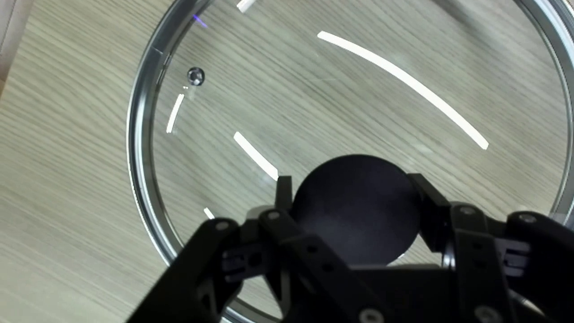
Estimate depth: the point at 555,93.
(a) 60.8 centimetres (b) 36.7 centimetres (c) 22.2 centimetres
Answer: c
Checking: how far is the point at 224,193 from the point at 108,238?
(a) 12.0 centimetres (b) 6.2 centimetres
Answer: a
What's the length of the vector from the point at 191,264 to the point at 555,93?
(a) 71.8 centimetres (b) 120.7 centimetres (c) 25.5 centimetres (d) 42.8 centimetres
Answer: c
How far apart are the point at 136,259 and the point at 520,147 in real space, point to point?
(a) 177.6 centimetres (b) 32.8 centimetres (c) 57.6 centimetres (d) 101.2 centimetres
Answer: b
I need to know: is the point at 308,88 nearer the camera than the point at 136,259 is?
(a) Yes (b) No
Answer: a
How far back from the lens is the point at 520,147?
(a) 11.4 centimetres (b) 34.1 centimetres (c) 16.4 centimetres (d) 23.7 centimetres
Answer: d
